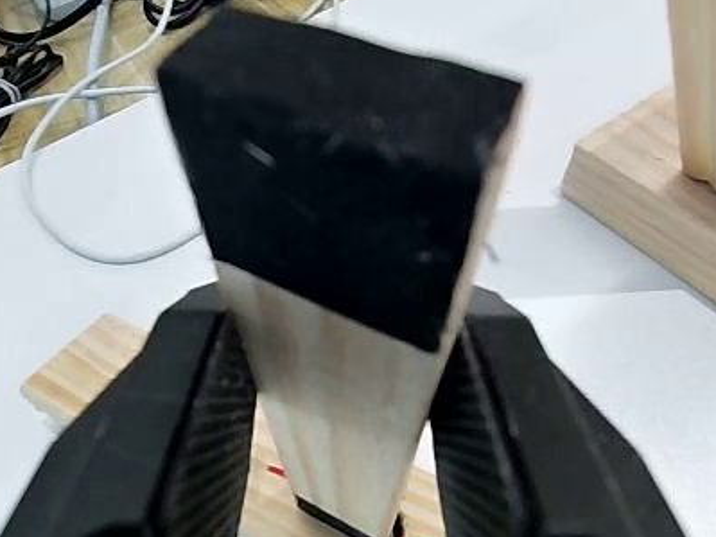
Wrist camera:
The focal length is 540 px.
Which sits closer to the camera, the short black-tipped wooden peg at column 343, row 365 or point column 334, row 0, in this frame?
the short black-tipped wooden peg at column 343, row 365
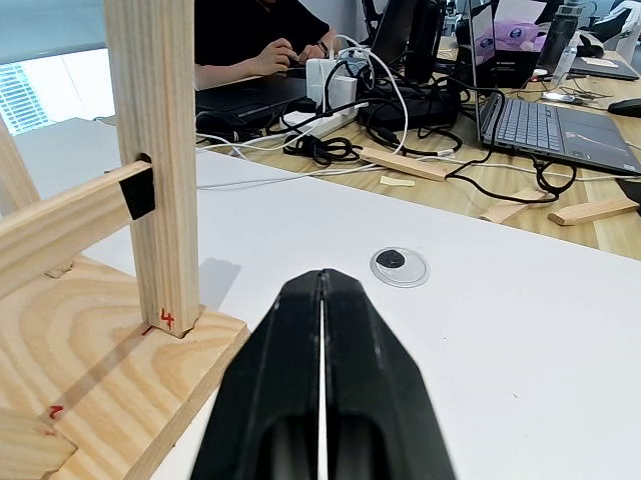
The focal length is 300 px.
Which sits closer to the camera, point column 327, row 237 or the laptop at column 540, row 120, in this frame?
point column 327, row 237
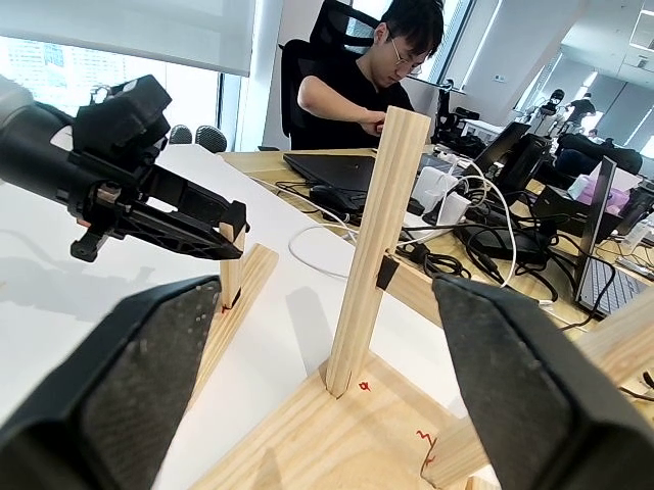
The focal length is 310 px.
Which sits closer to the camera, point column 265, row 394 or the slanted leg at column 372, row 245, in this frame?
the slanted leg at column 372, row 245
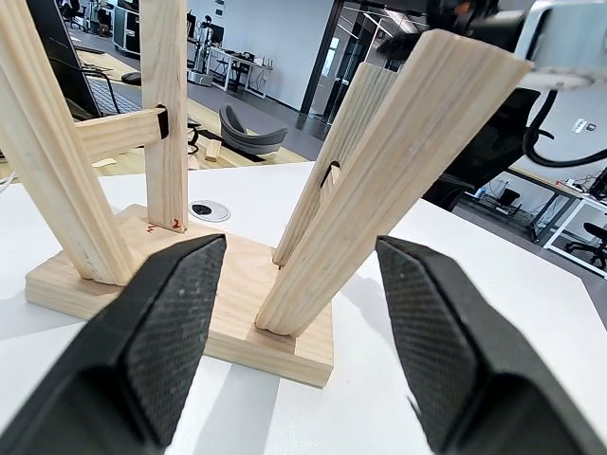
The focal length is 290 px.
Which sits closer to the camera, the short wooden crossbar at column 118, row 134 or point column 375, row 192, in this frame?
point column 375, row 192
